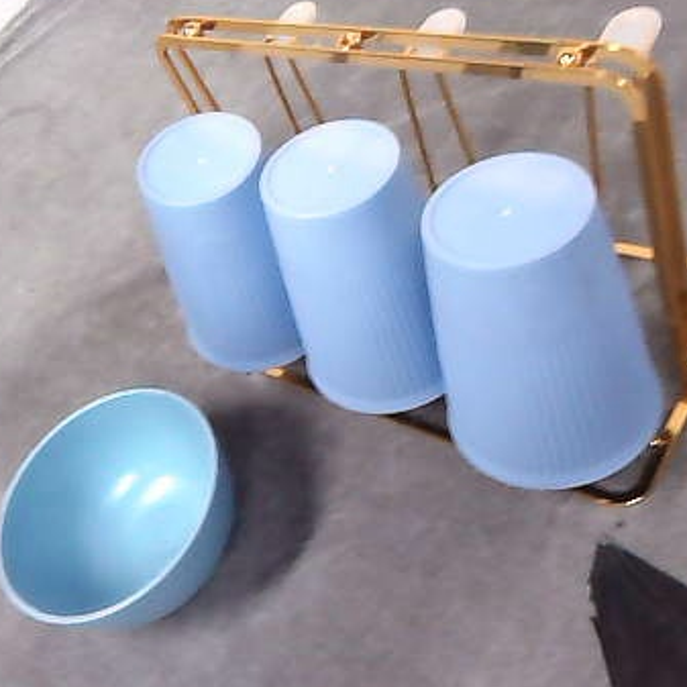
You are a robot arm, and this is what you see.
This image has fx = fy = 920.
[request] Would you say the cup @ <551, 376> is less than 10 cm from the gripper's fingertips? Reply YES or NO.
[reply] NO
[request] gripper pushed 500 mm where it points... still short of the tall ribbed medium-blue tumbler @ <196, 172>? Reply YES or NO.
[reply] NO
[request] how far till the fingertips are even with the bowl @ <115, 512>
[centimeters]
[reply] 30.6 cm
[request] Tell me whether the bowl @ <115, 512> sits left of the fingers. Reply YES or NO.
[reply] YES
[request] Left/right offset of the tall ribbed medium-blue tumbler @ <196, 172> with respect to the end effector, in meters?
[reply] left: 0.035 m
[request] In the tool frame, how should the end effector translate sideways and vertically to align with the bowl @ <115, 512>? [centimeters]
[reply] left: 8.4 cm, down: 17.2 cm
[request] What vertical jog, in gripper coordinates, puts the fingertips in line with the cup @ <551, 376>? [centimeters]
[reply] down: 4.5 cm
